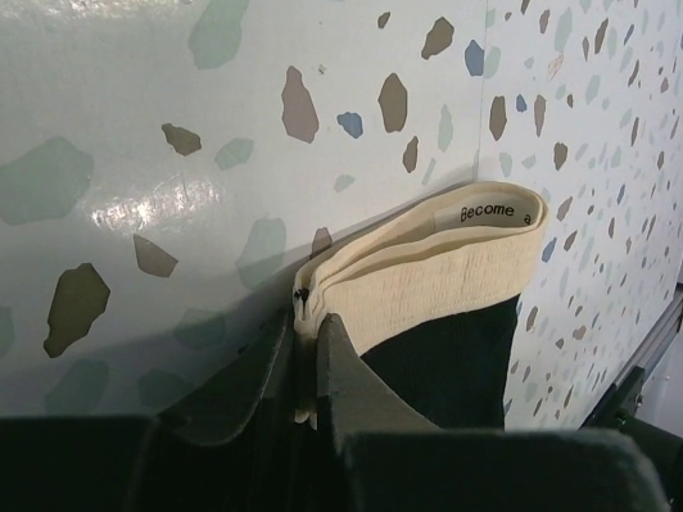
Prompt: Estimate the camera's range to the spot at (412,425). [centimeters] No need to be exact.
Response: Approximately 8 cm.

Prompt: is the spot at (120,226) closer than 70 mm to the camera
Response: No.

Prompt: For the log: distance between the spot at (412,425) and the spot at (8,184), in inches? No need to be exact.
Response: Approximately 3 in.

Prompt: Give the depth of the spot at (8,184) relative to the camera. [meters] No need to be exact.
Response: Approximately 0.09 m.

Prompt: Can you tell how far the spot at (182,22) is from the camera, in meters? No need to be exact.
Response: Approximately 0.11 m.

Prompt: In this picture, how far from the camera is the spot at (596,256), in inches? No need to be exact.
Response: Approximately 14 in.

